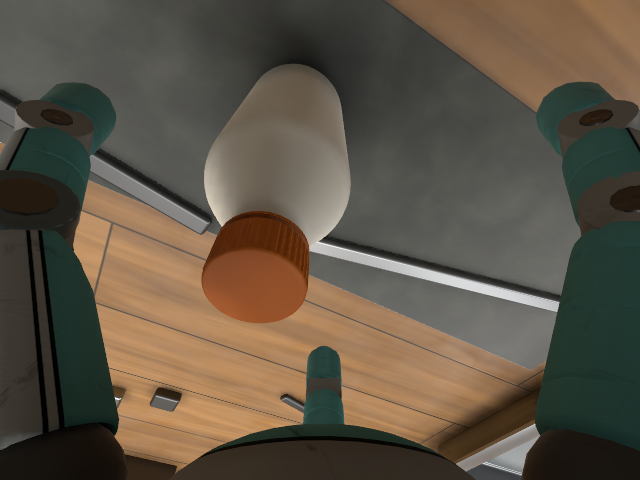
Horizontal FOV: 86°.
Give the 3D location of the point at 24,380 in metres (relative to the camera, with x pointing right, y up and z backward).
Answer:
(-0.047, -0.023, -0.055)

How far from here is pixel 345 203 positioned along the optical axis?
15.2 cm

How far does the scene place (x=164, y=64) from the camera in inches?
9.08

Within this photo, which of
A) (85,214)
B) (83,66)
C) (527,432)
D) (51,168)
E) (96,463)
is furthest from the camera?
(527,432)

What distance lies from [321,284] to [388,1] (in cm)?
24.2

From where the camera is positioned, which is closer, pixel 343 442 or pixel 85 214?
pixel 343 442

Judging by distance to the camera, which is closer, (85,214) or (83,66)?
(83,66)

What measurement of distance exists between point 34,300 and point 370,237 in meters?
0.268

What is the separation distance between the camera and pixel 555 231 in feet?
1.006

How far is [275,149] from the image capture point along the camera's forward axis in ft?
0.418

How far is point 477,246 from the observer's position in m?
0.318

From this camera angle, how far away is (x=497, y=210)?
0.295 m

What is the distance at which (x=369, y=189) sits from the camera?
0.284 metres

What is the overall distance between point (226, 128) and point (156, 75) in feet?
0.446

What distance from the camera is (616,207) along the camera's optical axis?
0.078 metres

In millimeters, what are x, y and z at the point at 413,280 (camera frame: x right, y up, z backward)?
(93, -40, -344)

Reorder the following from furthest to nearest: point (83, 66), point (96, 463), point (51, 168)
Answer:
1. point (83, 66)
2. point (51, 168)
3. point (96, 463)

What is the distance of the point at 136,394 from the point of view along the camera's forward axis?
19.01 inches

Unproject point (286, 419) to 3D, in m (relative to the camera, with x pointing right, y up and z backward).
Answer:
(-0.051, -0.271, -0.519)

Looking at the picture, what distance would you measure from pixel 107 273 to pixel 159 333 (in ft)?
0.319

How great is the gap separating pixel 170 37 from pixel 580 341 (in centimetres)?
26.0

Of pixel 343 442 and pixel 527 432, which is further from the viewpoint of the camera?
pixel 527 432

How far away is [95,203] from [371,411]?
44.0 cm
